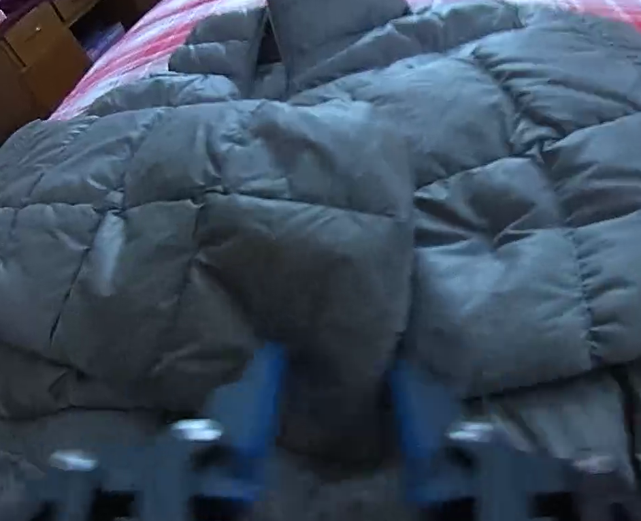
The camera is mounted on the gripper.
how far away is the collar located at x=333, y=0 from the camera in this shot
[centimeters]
It's 26.2 centimeters away.
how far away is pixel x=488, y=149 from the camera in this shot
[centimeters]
It's 14.8 centimeters away.
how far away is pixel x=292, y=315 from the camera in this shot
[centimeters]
It's 11.9 centimeters away.
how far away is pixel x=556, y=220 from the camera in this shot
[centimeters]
It's 12.0 centimeters away.
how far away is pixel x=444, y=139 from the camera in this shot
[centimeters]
It's 15.9 centimeters away.
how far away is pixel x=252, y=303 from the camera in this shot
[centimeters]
It's 12.3 centimeters away.
